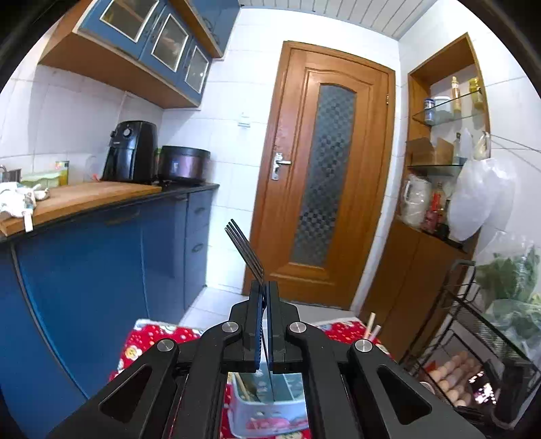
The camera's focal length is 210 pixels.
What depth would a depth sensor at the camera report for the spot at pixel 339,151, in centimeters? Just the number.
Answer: 124.1
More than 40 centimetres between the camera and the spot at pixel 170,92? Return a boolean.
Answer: true
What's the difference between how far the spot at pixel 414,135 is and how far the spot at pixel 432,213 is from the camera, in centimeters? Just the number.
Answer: 17.8
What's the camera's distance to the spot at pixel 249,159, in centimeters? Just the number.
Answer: 129.8
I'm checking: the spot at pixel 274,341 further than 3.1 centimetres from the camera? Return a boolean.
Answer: true
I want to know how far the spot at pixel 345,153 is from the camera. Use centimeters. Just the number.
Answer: 124.0
